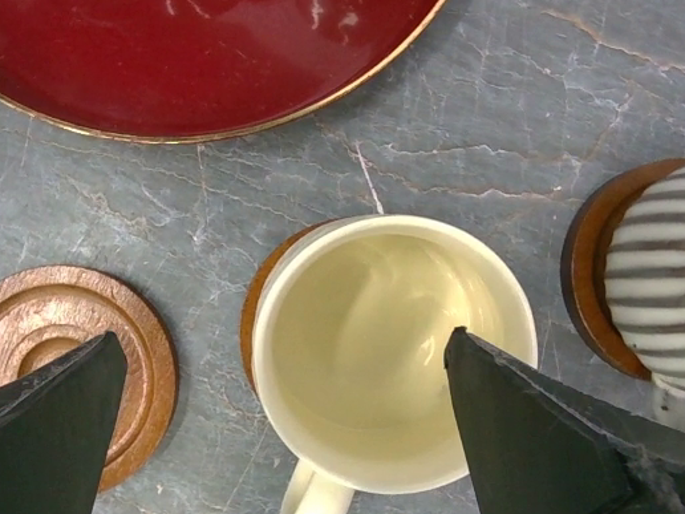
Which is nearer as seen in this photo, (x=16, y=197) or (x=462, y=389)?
(x=462, y=389)

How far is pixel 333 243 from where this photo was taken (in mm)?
192

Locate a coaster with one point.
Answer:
(252, 307)

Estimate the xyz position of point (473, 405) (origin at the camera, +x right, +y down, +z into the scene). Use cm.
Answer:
(2.9, 3.3, 13.1)

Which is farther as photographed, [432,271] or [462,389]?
[432,271]

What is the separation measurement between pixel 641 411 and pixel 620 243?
3.72 inches

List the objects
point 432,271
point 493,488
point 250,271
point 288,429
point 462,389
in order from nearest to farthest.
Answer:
1. point 493,488
2. point 462,389
3. point 288,429
4. point 432,271
5. point 250,271

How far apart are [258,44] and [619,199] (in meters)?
0.189

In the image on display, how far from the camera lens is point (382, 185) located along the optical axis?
286 millimetres

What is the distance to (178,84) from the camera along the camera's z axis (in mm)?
276

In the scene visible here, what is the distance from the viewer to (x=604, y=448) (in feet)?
0.260

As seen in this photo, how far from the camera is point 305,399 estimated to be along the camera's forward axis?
0.829ft

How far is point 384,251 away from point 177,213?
0.334ft

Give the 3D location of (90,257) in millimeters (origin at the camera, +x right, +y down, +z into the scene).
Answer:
(-122, 0, 269)

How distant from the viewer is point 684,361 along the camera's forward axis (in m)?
0.229

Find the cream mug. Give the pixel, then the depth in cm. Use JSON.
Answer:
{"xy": [393, 353], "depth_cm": 26.4}

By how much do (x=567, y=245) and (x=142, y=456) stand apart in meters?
0.226

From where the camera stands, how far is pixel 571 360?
289 mm

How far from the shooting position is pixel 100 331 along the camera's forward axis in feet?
0.848
